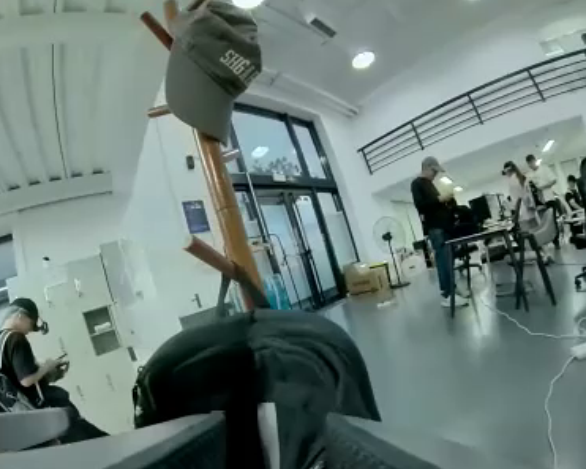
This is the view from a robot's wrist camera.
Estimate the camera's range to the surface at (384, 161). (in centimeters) 589.7 centimeters
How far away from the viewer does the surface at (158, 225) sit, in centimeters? 262.0 centimeters
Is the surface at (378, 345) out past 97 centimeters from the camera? yes
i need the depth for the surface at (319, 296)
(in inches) 173.1 inches
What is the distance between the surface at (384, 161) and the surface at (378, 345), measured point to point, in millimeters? 5019 millimeters
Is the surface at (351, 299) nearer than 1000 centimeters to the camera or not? yes
